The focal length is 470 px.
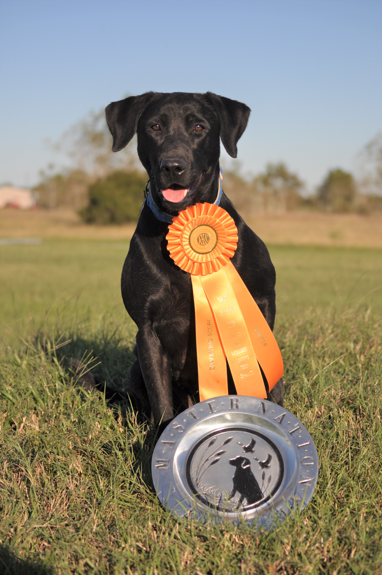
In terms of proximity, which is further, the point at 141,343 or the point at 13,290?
the point at 13,290

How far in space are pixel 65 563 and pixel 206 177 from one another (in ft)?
6.42

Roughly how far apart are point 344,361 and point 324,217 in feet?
131

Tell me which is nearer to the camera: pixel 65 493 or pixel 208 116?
pixel 65 493

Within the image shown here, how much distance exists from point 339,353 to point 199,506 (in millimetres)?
1969

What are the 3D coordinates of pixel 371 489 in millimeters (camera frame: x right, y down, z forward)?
(745, 835, 1938)

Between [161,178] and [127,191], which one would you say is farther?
[127,191]

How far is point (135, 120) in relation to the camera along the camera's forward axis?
2.82 m

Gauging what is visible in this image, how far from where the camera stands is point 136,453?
2.34 metres

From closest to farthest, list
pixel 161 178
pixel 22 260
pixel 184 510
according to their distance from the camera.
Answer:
pixel 184 510 < pixel 161 178 < pixel 22 260

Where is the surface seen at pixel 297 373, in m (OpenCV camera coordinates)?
(0.71, 0.58, 3.16)

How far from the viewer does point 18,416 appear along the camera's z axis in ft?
9.05

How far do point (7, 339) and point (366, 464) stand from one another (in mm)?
3627

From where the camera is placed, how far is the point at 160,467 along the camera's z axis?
6.40ft

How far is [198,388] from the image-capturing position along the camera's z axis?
8.62 feet

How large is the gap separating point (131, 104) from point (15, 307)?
2478 mm

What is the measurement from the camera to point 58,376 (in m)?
3.23

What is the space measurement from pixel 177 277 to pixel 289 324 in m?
2.08

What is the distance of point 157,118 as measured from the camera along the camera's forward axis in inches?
105

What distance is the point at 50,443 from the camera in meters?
2.41

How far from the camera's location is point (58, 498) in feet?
6.66

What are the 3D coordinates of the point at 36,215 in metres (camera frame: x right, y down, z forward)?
(-16.80, -7.78, 51.06)

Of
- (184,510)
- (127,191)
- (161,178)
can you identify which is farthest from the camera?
(127,191)
